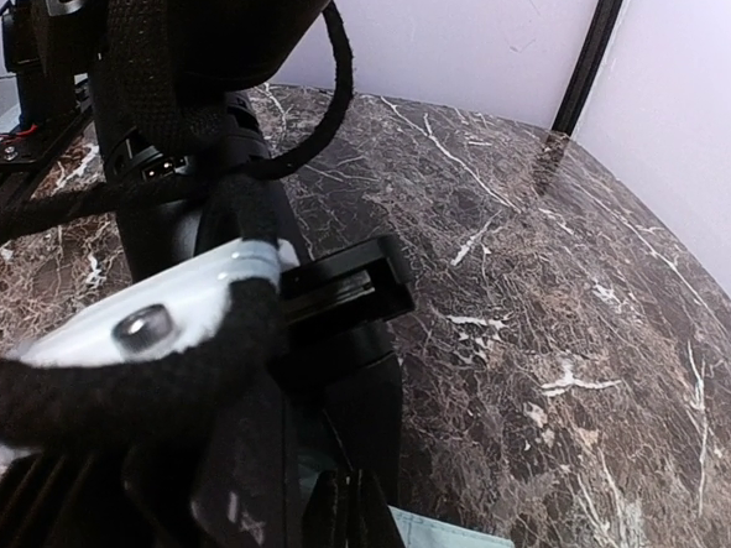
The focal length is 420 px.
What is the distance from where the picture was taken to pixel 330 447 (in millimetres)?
101

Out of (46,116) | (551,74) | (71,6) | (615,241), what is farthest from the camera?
(551,74)

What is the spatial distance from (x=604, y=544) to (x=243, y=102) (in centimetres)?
24.7

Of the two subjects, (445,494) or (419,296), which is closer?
(445,494)

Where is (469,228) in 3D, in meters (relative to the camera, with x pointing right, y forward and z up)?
(0.085, 0.340, 0.037)

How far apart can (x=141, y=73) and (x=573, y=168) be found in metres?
0.582

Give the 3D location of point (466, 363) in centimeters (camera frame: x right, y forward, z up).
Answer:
(5.7, 23.0, -5.0)

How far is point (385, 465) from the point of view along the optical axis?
4.14 inches

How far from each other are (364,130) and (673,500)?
43.7 centimetres

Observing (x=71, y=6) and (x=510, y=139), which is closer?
(x=71, y=6)

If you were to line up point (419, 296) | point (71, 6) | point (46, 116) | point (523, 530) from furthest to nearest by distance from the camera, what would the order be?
point (46, 116) > point (419, 296) > point (523, 530) > point (71, 6)

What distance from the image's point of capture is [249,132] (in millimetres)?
122

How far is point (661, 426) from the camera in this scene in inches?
8.63

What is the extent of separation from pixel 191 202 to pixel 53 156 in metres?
0.313

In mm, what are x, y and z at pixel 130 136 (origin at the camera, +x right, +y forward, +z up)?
(-68, 105, 40)

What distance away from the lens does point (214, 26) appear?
7.8 cm

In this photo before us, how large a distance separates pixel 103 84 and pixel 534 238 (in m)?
0.340

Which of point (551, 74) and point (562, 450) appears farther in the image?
point (551, 74)

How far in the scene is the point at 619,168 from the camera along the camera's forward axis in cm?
59.0

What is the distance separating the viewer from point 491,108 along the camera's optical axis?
673 millimetres

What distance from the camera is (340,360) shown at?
0.100m

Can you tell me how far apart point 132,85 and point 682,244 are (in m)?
0.596

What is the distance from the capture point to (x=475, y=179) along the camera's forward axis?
415mm
